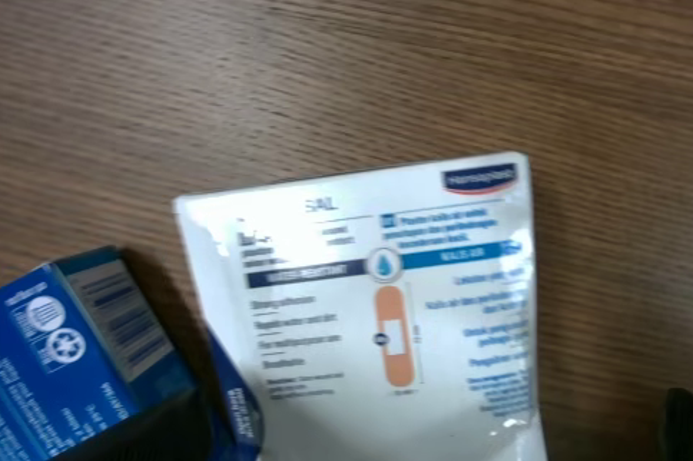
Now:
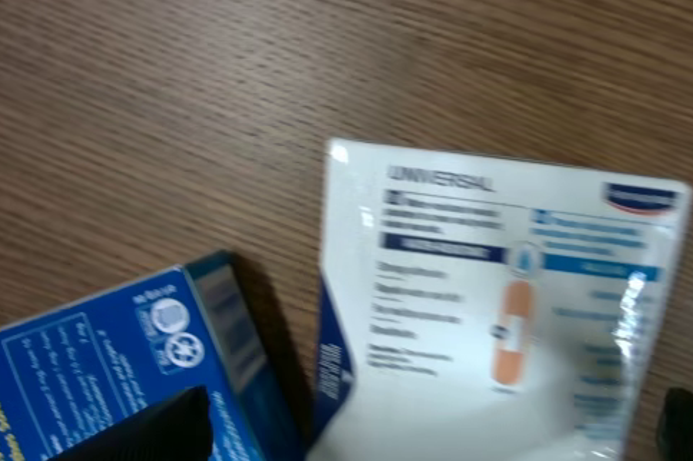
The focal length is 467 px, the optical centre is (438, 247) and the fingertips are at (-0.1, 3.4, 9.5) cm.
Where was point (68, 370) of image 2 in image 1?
out of view
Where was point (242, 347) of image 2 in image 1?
[137, 338]
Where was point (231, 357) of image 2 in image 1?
[119, 347]
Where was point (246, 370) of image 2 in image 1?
[144, 359]
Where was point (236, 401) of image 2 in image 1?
[128, 389]
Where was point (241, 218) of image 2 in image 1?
[128, 213]
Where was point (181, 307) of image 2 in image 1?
[55, 303]
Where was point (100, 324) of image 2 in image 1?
out of view
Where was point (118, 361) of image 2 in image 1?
[1, 366]
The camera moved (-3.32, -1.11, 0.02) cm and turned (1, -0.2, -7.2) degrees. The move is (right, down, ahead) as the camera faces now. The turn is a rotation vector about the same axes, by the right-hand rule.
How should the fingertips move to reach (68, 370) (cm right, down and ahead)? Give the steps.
In image 1: out of view, so can't triangulate
Depth by eye ~ 11.9 cm
Right of the camera ~ -9.6 cm
Down from the camera ~ 3.2 cm
From the fingertips = (right, down, depth) - fingertips = (-9.6, 3.2, 11.9) - (-0.1, 3.4, 9.5) = (-9.5, -0.2, 2.4) cm
Between the fingers? no
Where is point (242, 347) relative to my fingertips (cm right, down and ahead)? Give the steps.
In image 1: (137, 338)
Lens distortion: small
With the camera's turn undone = (137, 338) rotated by (-1, 0.2, 7.2) degrees = (129, 308)
Disparity in x = 129 - 242 = -113 px
Pixels from centre = 129 - 438 = -309 px
Depth = (focal length * move right - pixels from centre * move ahead) / disparity = (467 * (-3.32) - (-309) * 0.02) / (-113) = (-1550.44 - (-6.18)) / (-113) = -1544.26 / (-113) = 13.7 cm
Right of the camera = (x - centre x) * depth / focal length = (242 - 438) * 13.7 / 467 = -5.7 cm
Down from the camera = (y - centre y) * depth / focal length = (347 - 247) * 13.7 / 467 = 2.9 cm
From the fingertips = (right, down, depth) - fingertips = (-5.7, 2.9, 13.7) - (-0.1, 3.4, 9.5) = (-5.6, -0.5, 4.2) cm
Between the fingers? no
